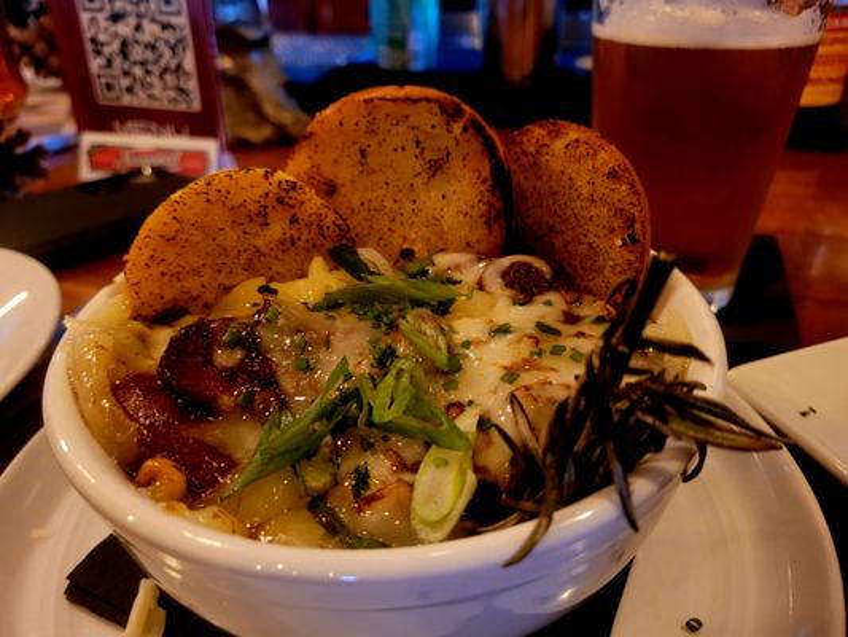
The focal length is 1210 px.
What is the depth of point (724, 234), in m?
0.471
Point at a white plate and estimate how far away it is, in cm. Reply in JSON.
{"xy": [681, 567], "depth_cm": 32.1}
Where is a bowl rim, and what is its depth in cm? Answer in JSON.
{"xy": [349, 562], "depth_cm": 25.4}
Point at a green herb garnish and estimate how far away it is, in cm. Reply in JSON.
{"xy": [298, 430], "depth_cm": 29.0}
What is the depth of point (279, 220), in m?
0.360
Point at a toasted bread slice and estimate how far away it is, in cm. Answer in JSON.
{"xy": [408, 171], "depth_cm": 39.2}
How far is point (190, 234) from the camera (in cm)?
35.1
